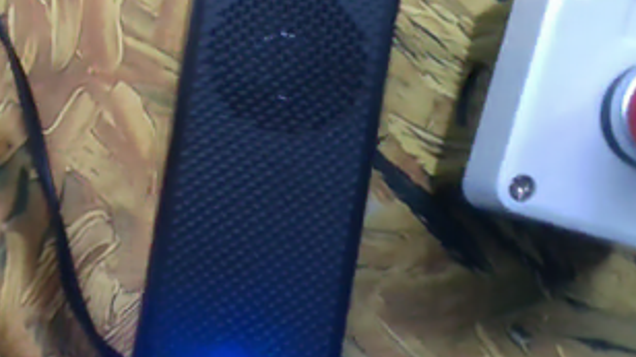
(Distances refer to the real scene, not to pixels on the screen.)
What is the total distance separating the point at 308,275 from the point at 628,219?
0.089 meters

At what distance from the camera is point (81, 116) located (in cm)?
30.5

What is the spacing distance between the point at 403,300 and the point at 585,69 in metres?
0.104

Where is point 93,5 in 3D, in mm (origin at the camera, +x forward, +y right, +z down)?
(305, -75, -58)

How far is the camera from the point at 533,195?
26.1 cm

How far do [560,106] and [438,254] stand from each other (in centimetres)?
8.3

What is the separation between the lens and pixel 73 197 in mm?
305

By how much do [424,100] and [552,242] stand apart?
2.61 inches

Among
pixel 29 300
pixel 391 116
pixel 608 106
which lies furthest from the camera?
pixel 391 116

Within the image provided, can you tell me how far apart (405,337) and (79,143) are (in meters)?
0.129

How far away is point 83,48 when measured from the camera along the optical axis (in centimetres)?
30.5

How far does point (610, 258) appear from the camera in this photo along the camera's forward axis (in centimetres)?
33.5

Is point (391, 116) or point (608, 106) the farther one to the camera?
point (391, 116)

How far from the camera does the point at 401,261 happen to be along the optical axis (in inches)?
12.75

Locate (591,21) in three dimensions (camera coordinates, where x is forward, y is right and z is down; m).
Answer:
(0.263, 0.074, -0.043)

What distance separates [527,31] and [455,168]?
69 millimetres

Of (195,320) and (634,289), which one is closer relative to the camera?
(195,320)

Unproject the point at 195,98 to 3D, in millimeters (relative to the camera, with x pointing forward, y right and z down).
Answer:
(258, -34, -22)

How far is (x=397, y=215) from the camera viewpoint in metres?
0.323

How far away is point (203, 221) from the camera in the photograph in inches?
10.22

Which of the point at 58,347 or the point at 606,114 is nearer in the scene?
the point at 606,114

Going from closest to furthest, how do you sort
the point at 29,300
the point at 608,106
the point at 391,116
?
the point at 608,106 → the point at 29,300 → the point at 391,116

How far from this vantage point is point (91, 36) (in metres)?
0.305
